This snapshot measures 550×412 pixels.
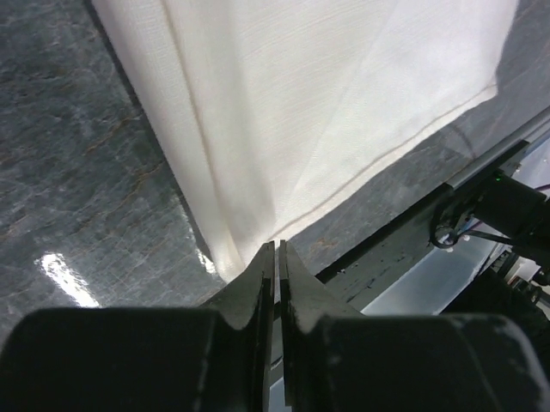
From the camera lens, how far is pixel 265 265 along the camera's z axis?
4.54 inches

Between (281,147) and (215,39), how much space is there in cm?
6.1

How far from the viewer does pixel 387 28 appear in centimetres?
16.2

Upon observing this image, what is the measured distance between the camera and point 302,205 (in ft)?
0.658

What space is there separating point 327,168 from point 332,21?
0.080m

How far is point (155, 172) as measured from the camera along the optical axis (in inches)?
5.06

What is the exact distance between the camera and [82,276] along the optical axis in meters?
0.134

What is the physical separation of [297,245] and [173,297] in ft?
0.286

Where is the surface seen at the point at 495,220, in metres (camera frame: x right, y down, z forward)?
(0.255, 0.015, 0.395)

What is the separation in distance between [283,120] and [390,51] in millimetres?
72

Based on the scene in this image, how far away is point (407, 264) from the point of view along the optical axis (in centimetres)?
40.3

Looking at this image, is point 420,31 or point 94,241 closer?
point 94,241

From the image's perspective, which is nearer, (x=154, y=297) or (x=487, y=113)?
(x=154, y=297)

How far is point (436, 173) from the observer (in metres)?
0.315

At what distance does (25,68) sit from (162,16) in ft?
0.131

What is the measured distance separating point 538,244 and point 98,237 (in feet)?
1.350

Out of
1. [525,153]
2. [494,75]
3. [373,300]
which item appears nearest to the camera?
[494,75]

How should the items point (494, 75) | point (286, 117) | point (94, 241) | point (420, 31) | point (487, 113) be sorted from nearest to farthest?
point (94, 241), point (286, 117), point (420, 31), point (494, 75), point (487, 113)

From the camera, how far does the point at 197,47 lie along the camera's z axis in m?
0.110

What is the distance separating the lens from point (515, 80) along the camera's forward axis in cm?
31.2

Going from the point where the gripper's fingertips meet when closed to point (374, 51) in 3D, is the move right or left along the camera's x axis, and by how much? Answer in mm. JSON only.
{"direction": "right", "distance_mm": 48}

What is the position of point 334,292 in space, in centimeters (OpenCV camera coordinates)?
(5.1, 7.9, 31.3)

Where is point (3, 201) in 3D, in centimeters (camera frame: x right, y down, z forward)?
(-8.4, -0.2, 10.1)

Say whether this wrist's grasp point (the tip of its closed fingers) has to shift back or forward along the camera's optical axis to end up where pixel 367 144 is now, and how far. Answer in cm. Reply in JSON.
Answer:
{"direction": "forward", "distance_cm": 5.8}

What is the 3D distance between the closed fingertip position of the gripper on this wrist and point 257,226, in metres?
0.035

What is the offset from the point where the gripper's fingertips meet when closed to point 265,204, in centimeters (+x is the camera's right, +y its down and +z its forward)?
(-0.6, -2.0, 2.9)

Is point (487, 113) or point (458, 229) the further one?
point (458, 229)
